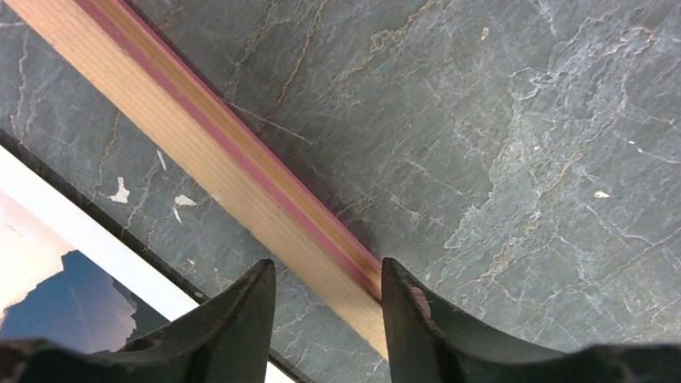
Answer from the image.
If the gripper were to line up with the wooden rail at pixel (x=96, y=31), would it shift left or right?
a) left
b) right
a)
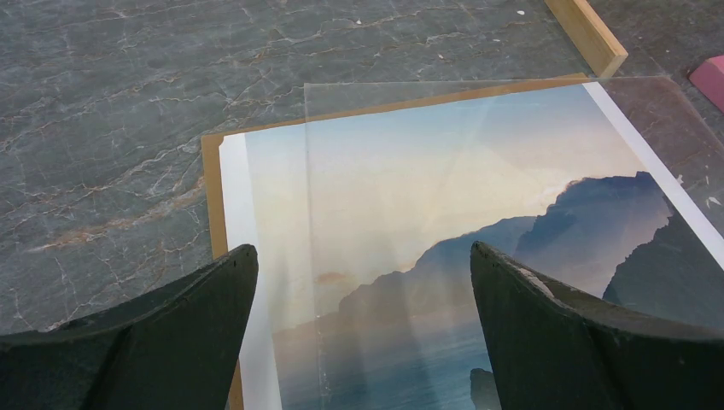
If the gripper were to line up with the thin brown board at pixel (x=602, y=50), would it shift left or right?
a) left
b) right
b)
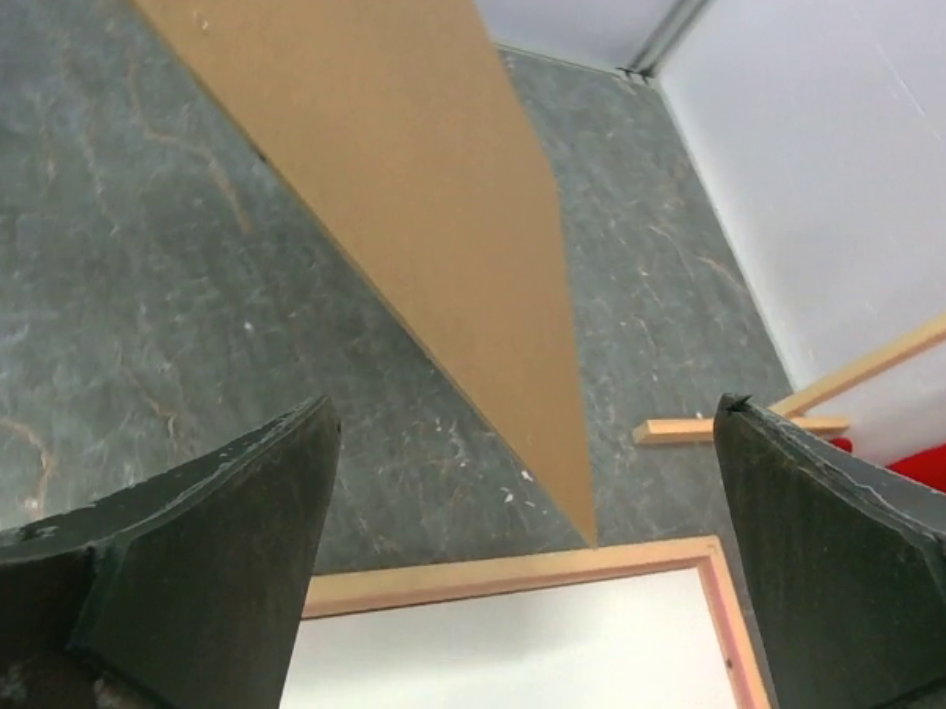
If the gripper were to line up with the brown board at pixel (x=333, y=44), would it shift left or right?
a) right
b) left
b)
